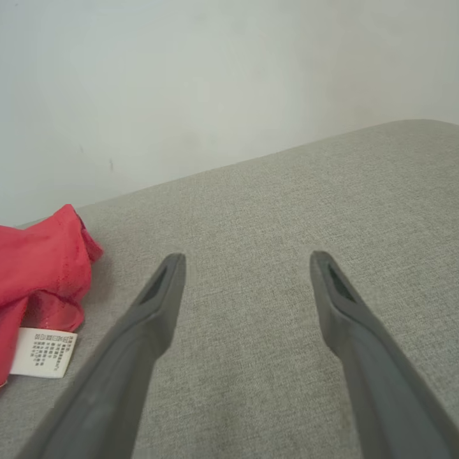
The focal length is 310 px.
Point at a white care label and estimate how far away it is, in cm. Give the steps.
Position in the image: (44, 348)
Edge pixels: (15, 350), (70, 356)
Span in the image = sqrt((70 - 15)**2 + (356 - 350)**2) = 55 px
True span ~ 3.2 cm
Distance from the camera = focal length * true span / span in the image = 310 * 3.2 / 55 = 18.0 cm
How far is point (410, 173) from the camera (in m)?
0.284
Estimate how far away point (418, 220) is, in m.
0.227
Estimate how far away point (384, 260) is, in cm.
20.1
